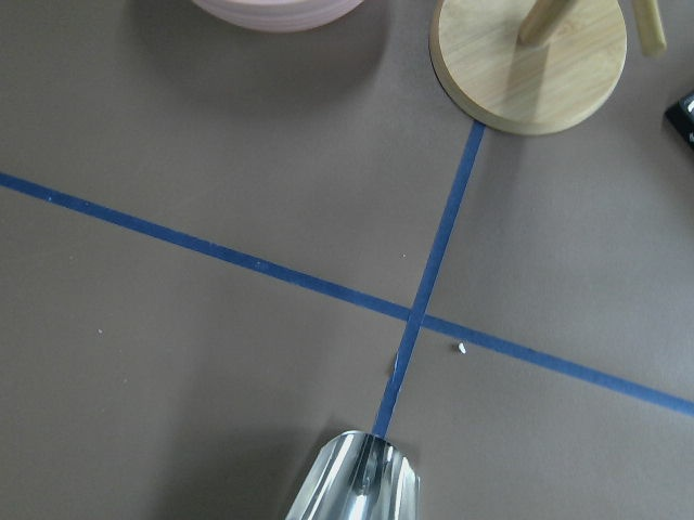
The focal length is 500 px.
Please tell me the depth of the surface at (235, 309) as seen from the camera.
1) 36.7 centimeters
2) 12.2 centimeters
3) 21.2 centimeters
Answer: 1
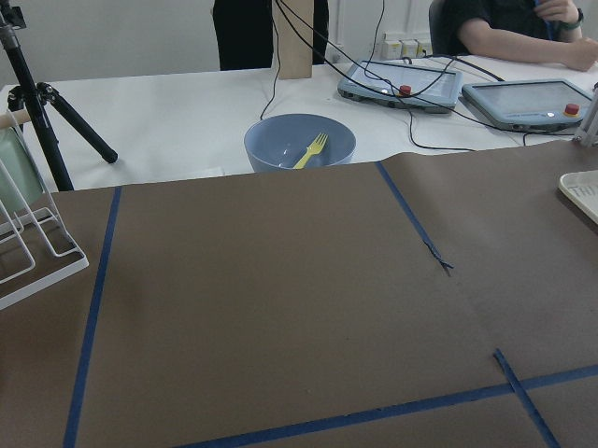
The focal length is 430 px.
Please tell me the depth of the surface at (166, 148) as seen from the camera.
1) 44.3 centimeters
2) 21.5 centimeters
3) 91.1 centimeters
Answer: 3
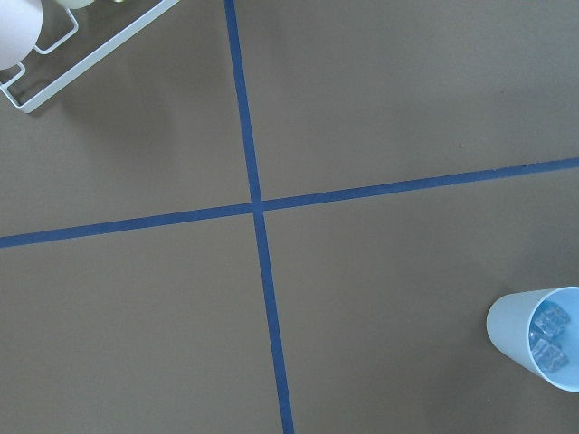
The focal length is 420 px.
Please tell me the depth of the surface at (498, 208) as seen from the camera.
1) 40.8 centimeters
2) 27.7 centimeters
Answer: 1
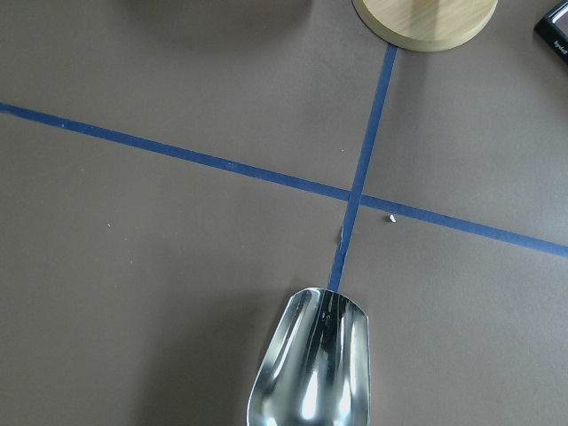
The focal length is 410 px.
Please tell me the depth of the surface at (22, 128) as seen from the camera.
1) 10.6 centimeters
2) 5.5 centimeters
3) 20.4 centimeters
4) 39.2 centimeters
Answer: 4
